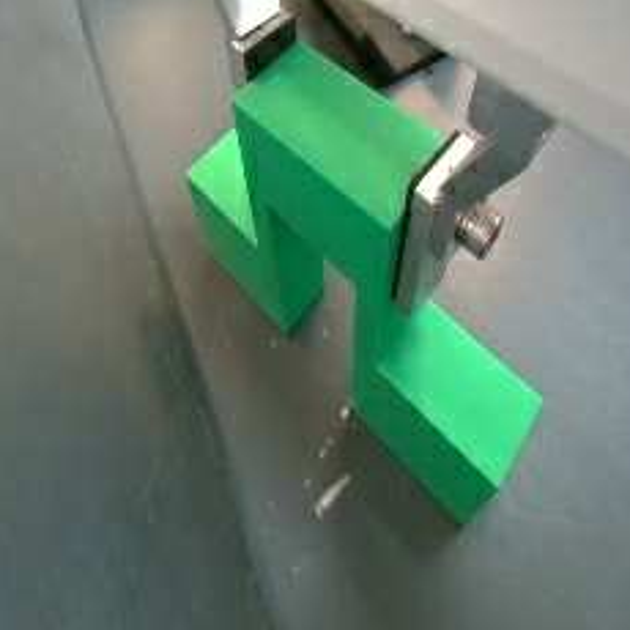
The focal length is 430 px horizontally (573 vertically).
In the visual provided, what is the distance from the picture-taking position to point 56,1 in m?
0.309

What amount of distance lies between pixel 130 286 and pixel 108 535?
0.304 ft

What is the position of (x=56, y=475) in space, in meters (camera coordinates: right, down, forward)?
(-0.082, 0.038, 0.135)

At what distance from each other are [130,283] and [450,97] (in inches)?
8.45

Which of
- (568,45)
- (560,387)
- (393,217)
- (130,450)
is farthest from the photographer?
(560,387)

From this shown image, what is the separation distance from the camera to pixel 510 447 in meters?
0.145

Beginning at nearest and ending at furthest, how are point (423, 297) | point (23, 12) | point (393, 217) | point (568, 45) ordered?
1. point (568, 45)
2. point (393, 217)
3. point (423, 297)
4. point (23, 12)

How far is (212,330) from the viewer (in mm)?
215

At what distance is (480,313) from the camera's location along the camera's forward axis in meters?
0.211

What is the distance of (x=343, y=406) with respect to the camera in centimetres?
19.6

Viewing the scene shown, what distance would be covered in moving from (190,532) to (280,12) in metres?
0.140

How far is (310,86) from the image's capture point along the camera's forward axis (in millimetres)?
135

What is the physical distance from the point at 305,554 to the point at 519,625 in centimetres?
8.2

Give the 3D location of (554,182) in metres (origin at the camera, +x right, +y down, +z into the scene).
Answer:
(0.138, -0.057, 0.243)

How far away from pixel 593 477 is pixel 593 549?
2.2 centimetres

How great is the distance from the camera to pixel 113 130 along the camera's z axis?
26.3 centimetres

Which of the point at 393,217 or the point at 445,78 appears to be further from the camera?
the point at 445,78

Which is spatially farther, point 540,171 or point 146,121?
point 146,121

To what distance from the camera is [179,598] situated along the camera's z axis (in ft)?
0.453

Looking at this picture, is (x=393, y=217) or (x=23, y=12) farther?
(x=23, y=12)

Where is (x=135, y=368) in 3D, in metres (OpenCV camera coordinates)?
(-0.074, 0.016, 0.176)

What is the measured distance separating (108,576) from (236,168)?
0.445 ft

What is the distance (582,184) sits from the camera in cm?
24.1
